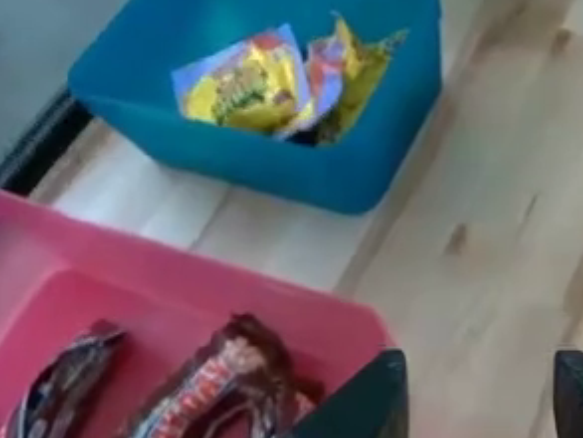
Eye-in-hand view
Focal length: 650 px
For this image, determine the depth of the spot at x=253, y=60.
Around 393 millimetres.
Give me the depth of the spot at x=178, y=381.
Around 297 millimetres.
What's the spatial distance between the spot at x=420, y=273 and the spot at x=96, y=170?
Around 232 millimetres.
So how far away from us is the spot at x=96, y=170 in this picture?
Around 445 millimetres.
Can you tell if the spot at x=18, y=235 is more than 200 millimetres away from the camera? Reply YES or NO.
YES.
